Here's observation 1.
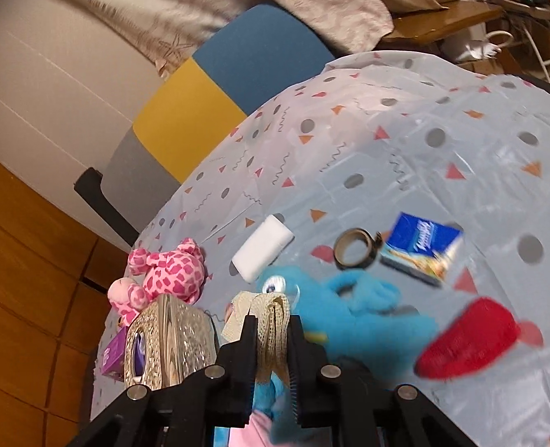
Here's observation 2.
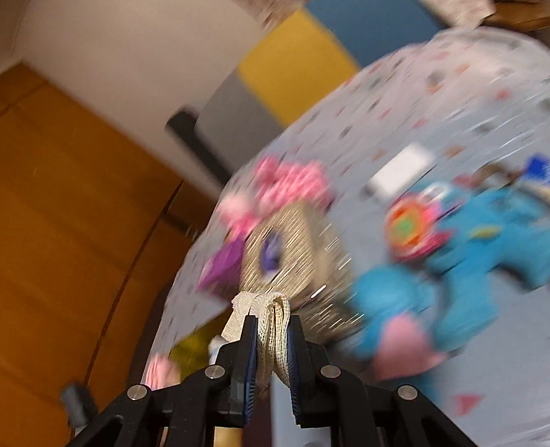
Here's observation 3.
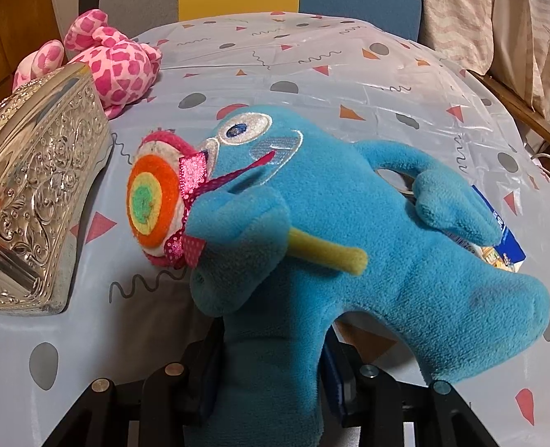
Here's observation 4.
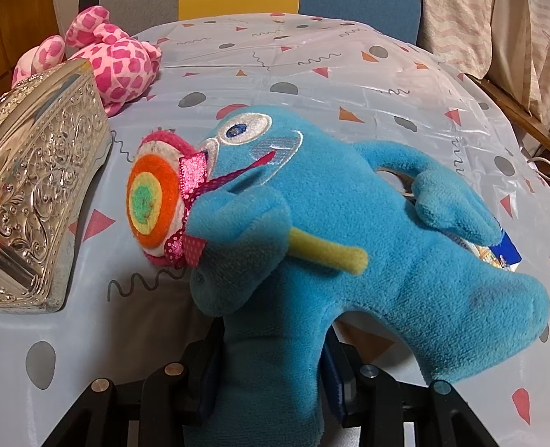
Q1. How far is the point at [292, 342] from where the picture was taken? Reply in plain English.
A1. I'd estimate 0.08 m.

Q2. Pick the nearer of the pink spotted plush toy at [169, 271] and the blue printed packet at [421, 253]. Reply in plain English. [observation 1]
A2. The blue printed packet is closer to the camera.

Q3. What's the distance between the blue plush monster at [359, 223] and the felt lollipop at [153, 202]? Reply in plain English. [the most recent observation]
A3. ~0.08 m

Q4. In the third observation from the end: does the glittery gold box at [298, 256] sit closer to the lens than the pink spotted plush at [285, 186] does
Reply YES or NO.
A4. YES

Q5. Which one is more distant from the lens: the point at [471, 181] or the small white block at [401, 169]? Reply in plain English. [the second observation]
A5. I'd go with the small white block at [401, 169].

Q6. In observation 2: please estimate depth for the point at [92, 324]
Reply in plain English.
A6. It's 0.83 m away.

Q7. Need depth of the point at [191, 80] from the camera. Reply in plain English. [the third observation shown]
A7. That's 0.28 m.

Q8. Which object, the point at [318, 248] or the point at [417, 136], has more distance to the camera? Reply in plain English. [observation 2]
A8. Farther: the point at [417, 136]

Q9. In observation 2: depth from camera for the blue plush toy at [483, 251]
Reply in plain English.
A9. Around 0.16 m.

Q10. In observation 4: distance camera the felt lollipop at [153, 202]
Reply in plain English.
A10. Approximately 0.09 m.

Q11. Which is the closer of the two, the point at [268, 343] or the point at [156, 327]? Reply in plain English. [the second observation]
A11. Looks like the point at [268, 343].

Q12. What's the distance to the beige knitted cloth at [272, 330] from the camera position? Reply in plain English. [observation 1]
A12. Roughly 0.11 m.

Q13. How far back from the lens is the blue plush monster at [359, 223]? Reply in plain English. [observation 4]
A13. 0.08 m, roughly.

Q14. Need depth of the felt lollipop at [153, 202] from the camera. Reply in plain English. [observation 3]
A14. Maybe 0.09 m.

